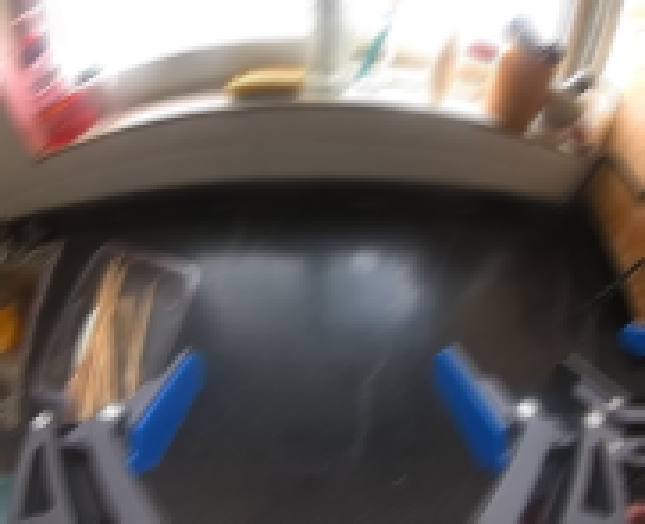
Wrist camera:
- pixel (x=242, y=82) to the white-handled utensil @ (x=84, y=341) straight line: 42.4 cm
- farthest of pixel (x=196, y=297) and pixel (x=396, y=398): pixel (x=196, y=297)
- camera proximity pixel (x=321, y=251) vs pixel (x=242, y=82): pixel (x=242, y=82)
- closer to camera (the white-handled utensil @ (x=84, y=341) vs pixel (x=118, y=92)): the white-handled utensil @ (x=84, y=341)
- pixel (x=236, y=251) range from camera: 41.3 cm
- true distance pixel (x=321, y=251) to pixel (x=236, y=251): 12.6 cm
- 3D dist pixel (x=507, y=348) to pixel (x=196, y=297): 44.9 cm
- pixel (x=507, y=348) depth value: 33.8 cm
